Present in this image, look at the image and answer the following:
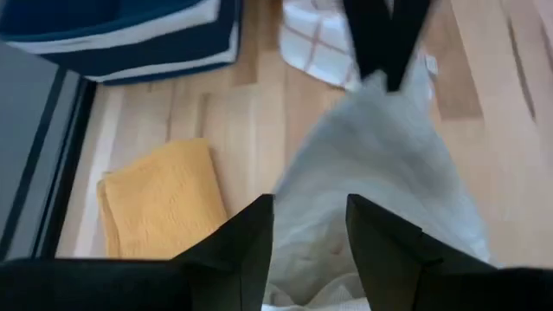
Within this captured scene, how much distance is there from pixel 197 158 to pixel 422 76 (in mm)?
290

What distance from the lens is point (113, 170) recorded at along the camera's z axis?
39.3 cm

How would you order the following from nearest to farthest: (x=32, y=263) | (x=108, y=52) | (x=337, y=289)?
1. (x=32, y=263)
2. (x=337, y=289)
3. (x=108, y=52)

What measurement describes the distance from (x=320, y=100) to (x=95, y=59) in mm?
293

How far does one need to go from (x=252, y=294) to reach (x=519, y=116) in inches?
14.25

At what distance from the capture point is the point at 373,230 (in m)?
0.079

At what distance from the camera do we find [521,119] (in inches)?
11.65

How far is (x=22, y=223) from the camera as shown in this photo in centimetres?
38.2

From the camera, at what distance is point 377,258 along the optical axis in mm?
77

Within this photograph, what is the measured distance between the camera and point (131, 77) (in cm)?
41.4

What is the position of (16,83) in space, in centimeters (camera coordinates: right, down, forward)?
(-46.0, -12.7, 49.4)

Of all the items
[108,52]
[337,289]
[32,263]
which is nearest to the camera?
[32,263]

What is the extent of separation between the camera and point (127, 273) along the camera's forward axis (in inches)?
1.39

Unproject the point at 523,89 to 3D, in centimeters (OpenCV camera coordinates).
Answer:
(27.4, -7.3, 30.6)

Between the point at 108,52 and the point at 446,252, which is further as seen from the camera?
the point at 108,52

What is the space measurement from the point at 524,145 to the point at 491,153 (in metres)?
0.032

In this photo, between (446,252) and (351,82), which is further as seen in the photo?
(351,82)

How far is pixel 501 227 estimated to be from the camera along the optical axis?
0.266 metres

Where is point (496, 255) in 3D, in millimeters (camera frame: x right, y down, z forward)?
(208, 94, 259)

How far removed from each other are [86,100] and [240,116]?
26.2 centimetres

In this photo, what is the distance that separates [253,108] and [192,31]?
0.117 meters

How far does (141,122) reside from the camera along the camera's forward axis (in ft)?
1.346

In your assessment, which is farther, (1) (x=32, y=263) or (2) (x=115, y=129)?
(2) (x=115, y=129)
